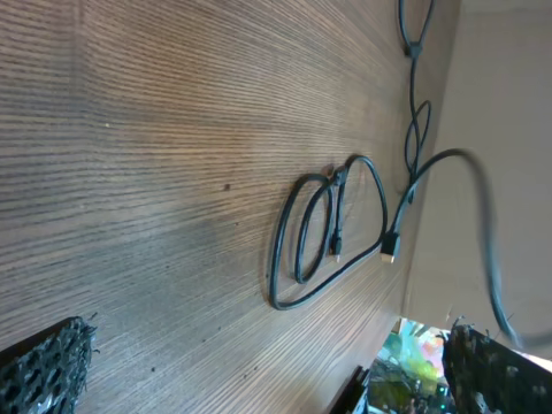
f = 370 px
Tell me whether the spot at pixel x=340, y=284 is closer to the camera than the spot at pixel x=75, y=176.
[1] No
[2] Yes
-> [1]
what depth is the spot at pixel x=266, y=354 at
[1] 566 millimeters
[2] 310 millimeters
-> [2]
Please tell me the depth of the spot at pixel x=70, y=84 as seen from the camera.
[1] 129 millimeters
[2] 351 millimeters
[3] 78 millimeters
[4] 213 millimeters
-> [1]
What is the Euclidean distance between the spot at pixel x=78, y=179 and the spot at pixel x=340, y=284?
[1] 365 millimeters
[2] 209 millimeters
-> [1]
